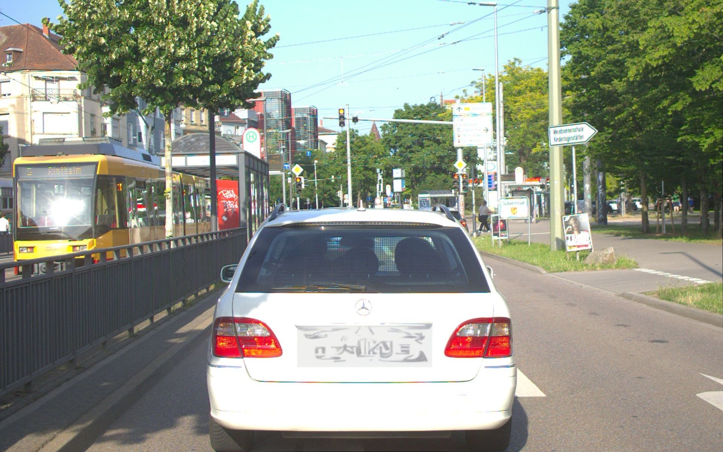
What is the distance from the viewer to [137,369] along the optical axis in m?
11.1

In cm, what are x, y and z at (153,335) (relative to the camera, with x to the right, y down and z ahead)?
(-222, 122, 1394)

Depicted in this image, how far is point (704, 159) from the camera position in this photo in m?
38.4

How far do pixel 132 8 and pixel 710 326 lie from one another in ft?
31.4

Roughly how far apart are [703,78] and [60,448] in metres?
31.3

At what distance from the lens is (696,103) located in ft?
118

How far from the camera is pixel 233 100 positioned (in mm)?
19873

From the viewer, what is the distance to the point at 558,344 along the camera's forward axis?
46.2ft

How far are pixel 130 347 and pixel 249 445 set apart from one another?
6.20m

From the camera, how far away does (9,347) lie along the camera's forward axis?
8490mm

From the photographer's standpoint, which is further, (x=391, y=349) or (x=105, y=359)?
(x=105, y=359)

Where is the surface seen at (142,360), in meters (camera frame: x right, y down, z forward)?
(-1.97, 1.26, 11.72)

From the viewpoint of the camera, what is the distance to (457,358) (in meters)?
6.57

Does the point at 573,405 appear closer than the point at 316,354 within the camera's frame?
No

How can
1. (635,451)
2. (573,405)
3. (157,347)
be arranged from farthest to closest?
(157,347) > (573,405) > (635,451)

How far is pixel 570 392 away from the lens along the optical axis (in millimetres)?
10493

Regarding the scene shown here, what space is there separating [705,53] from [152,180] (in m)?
16.9

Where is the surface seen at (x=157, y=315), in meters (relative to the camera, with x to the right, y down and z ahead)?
(-2.28, 1.05, 14.62)

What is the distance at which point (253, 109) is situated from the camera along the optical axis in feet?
67.5

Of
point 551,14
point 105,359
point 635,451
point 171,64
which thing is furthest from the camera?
point 551,14

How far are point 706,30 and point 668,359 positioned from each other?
22.7 meters

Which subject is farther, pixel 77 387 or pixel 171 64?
pixel 171 64

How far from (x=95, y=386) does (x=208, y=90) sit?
1007cm
